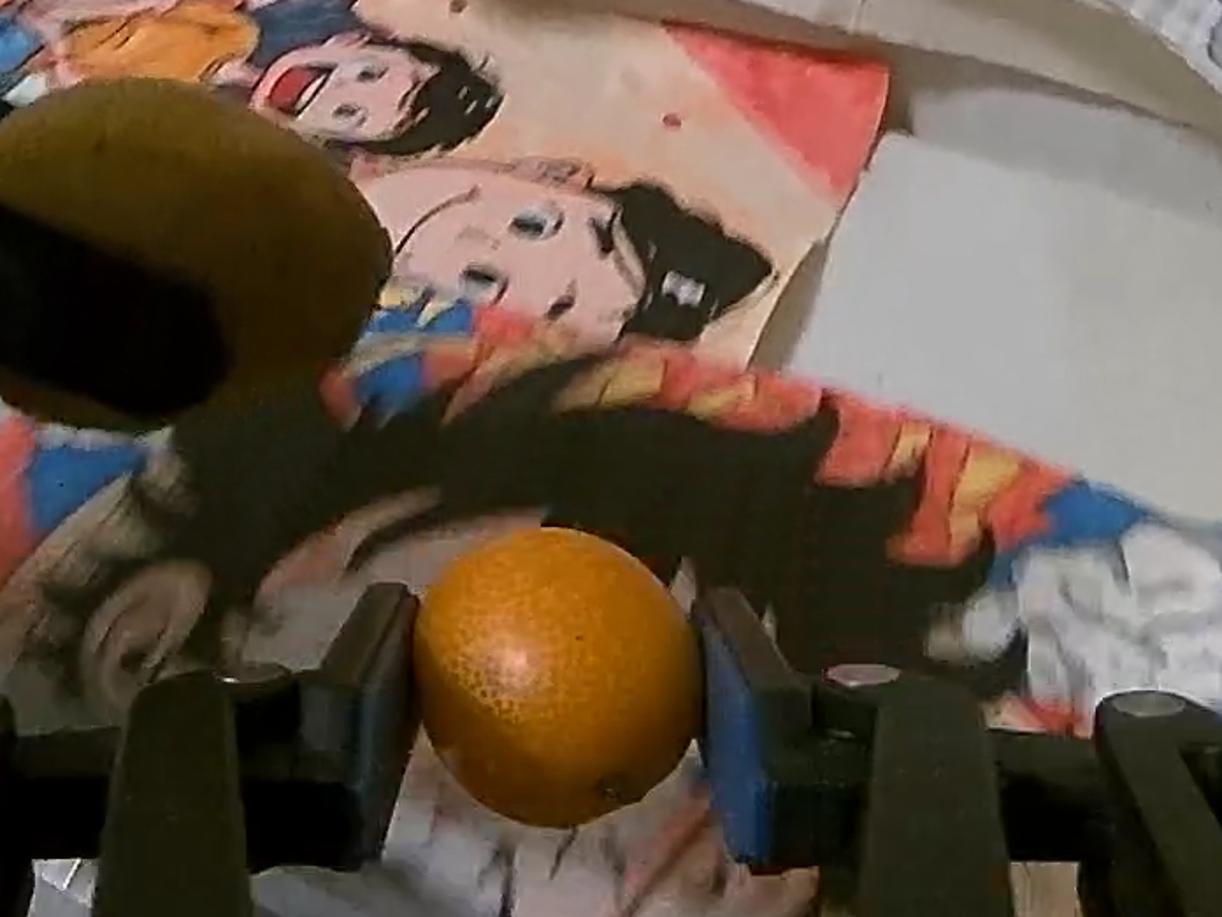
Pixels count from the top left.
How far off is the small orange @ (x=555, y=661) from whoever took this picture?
approximately 12.6cm
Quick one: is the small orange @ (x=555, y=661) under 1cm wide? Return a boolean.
false
